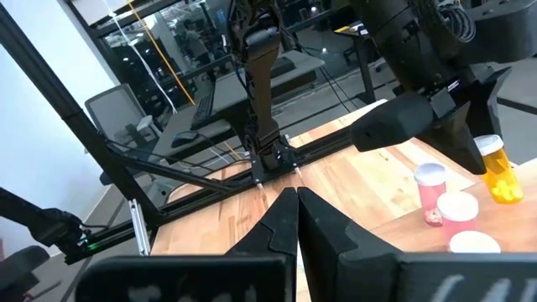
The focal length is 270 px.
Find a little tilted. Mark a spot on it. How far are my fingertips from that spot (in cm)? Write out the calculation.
Where the fingertips would meet: at (300, 197), depth ≈ 10.9 cm
Little tilted: at (497, 171), depth ≈ 26.2 cm
Ahead = object depth - fingertip depth = 26.2 - 10.9 = 15.3 cm
Right of the fingertips ≈ 20.6 cm
Down from the fingertips ≈ 0.2 cm
Straight-line distance = √(ahead² + right² + down²) = √(15.3² + 20.6² + 0.2²) = 25.7 cm
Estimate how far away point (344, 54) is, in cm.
363.5
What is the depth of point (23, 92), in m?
2.449
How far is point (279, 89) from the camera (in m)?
1.020
